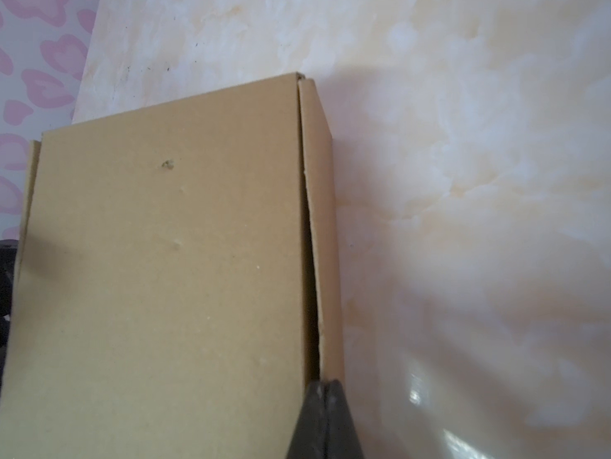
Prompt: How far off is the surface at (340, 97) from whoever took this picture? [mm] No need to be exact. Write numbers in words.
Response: one hundred sixty-two millimetres

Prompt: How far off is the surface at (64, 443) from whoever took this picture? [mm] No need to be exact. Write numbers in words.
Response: one hundred twenty-four millimetres

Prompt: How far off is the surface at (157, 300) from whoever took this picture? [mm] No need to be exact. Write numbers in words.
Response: one hundred twenty-two millimetres

